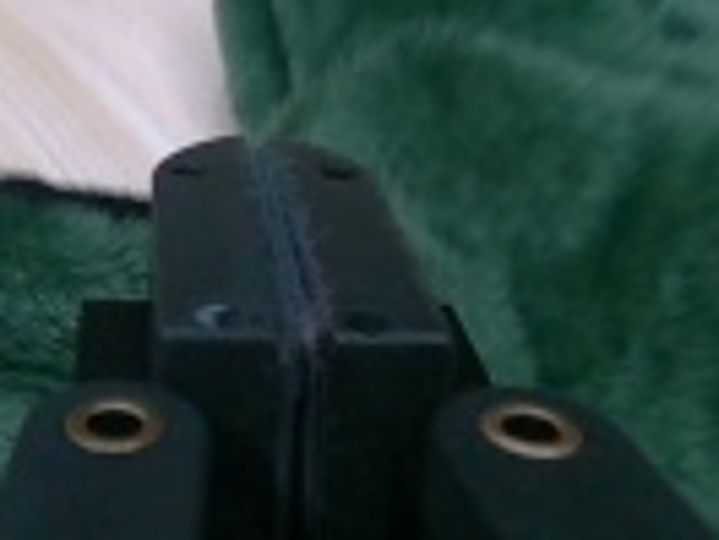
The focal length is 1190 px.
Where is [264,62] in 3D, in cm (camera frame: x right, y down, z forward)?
(-1.7, -3.6, 20.7)

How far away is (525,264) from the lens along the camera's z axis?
16.4 cm

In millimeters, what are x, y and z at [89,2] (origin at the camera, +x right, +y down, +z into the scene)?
(-56, -56, 239)

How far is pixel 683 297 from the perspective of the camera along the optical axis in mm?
161

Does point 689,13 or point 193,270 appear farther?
point 689,13

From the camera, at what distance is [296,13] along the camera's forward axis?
19.9cm

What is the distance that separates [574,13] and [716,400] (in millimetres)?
60

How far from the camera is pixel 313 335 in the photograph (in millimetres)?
81

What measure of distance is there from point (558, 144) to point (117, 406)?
0.105m

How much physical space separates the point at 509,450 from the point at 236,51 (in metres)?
0.150

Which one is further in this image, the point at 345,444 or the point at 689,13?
the point at 689,13

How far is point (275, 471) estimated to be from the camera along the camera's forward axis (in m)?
0.080

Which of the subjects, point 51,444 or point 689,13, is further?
point 689,13

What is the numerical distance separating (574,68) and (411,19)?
29 mm

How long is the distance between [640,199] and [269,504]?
9.6cm

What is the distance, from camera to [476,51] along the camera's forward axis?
0.173 meters

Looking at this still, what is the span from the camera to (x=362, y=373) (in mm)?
78

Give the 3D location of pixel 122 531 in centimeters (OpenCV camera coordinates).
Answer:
(-1.2, 1.4, 6.2)

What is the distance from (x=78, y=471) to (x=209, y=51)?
0.581ft

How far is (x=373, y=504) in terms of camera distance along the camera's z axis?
81 millimetres

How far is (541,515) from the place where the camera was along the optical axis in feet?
0.221
